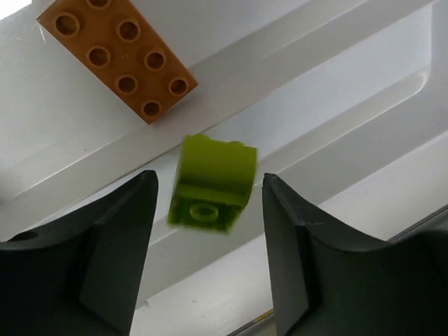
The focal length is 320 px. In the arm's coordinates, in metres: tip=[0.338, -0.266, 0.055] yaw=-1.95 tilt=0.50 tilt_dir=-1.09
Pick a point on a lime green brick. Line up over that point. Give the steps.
Lime green brick: at (212, 183)
Going straight down, the gripper lands at: (205, 179)
Offset right in the picture ~ -0.001 m
Offset up in the picture ~ 0.007 m
Picture right, in the arm's axes = (cos(yaw), sin(yaw)) = (cos(-1.95), sin(-1.95)) = (-0.370, -0.929)
Picture up, in the arm's axes = (-sin(yaw), cos(yaw)) = (0.929, -0.370)
Move = offset right * picture right + offset up * picture up = -0.001 * (-0.370, -0.929) + 0.007 * (0.929, -0.370) = (0.007, -0.002) m
Goal = tip + move = (0.338, -0.266) + (0.007, -0.002) = (0.345, -0.268) m
Length of the move = sqrt(0.007**2 + (-0.002)**2) = 0.007 m
Lined up before moving (within 0.02 m)? 0.007 < 0.02, so yes
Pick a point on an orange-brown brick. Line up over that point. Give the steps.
Orange-brown brick: at (118, 43)
Going straight down, the gripper lands at: (205, 179)
Offset right in the picture ~ -0.029 m
Offset up in the picture ~ 0.059 m
Picture right, in the arm's axes = (cos(yaw), sin(yaw)) = (cos(-1.95), sin(-1.95)) = (-0.370, -0.929)
Picture up, in the arm's axes = (-sin(yaw), cos(yaw)) = (0.929, -0.370)
Move = offset right * picture right + offset up * picture up = -0.029 * (-0.370, -0.929) + 0.059 * (0.929, -0.370) = (0.066, 0.005) m
Goal = tip + move = (0.338, -0.266) + (0.066, 0.005) = (0.404, -0.261) m
Length of the move = sqrt(0.066**2 + 0.005**2) = 0.066 m
Lined up before moving (within 0.02 m)? 0.066 >= 0.02, so no
